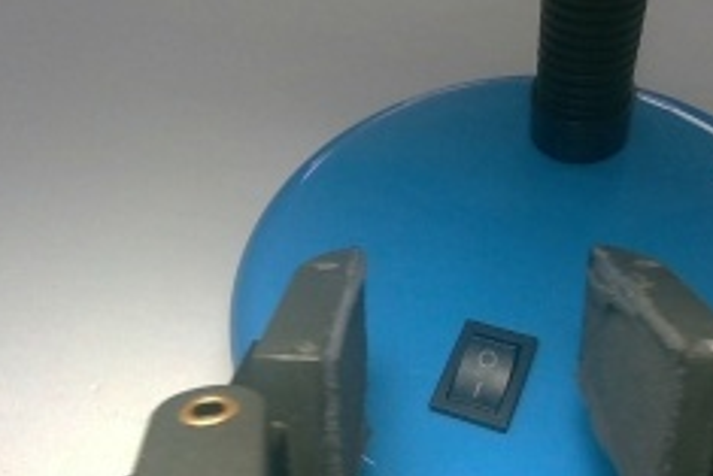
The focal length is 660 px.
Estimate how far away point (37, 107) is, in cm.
23.4
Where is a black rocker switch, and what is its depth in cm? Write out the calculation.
Pixel: (483, 377)
Endpoints: (451, 363), (520, 386)
Span in pixels = √((520 − 451)² + (386 − 363)²) = 73 px
Actual span ≈ 1.4 cm
Distance = focal length × actual span / span in pixels = 660 × 1.4 / 73 = 12.7 cm
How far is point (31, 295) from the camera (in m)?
0.180
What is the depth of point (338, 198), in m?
0.158
